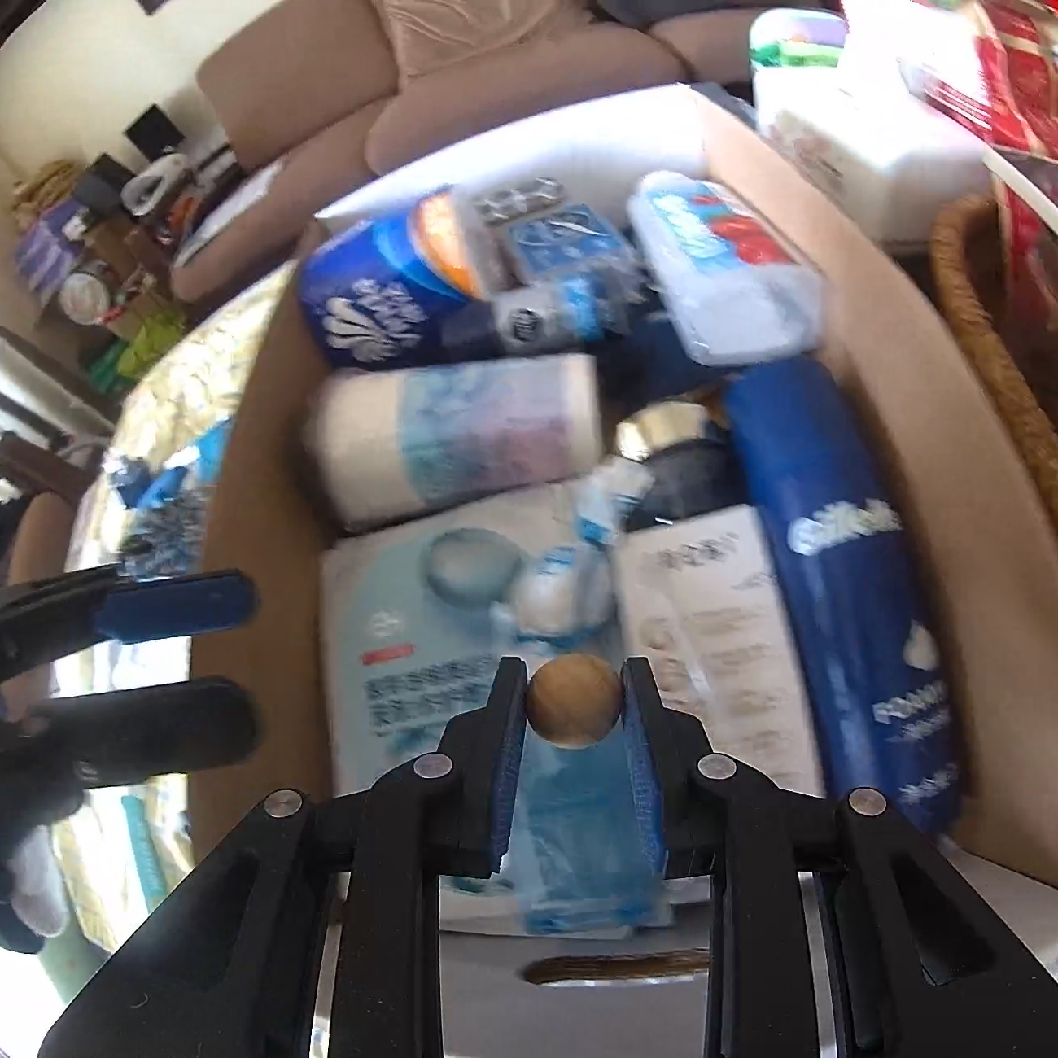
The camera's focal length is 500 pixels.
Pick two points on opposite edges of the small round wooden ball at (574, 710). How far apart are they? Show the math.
Physical span ≈ 2.3 cm
Opposite edges: (574, 652), (574, 749)
Span in pixels = 749 − 652 = 97 px
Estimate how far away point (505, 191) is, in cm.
25.7
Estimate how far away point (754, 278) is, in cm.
16.1
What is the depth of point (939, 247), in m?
0.155
